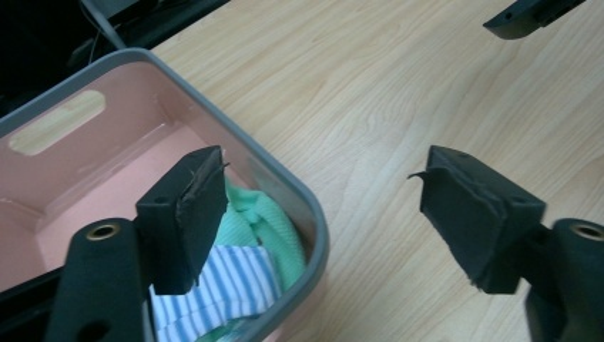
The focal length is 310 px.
[request] Tell me how far into the scene the blue-and-white striped cloth at (235, 284) sits, measured from the camera.
[reply] 0.209 metres
[request] what depth is the spot at pixel (419, 271) at
[reply] 0.216 metres
[request] Estimate depth: the spot at pixel (241, 32).
[reply] 0.419 metres
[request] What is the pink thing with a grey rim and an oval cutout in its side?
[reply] It is a storage bin with a handle hole.
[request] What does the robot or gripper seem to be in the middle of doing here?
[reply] It seems to be moving cloths into or out of a container, though the photo alone doesn't show which.
[request] Looking at this photo, what's the depth of the mint-green knitted cloth at (267, 220)?
[reply] 0.219 metres
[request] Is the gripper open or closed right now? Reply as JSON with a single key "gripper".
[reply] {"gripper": "open"}
